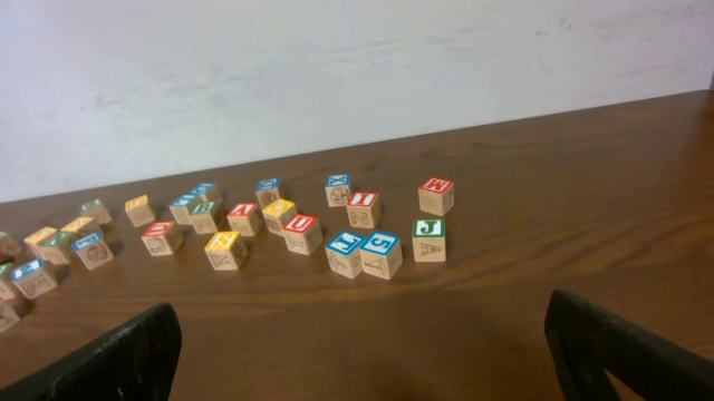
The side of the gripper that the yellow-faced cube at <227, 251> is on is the left.
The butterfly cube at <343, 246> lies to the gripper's left.
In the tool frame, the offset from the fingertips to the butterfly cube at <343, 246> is 1.1 cm left, 11.3 cm down and 22.2 cm forward.
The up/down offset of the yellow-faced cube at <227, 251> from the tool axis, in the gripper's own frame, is 13.4 cm down.
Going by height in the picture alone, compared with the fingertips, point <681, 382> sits lower.
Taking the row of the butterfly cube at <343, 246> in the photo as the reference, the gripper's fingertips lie below it.
